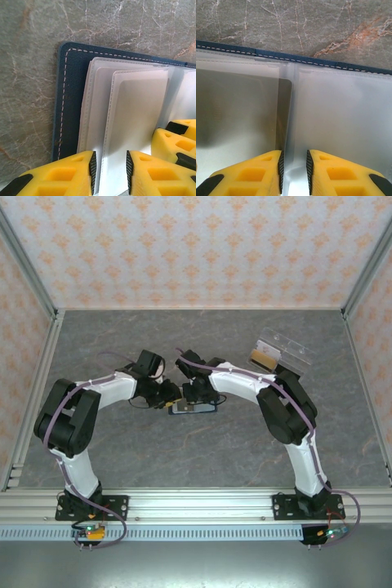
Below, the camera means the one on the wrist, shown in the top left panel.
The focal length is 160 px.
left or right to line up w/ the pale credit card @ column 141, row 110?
right

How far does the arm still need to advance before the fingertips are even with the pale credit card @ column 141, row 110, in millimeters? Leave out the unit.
25

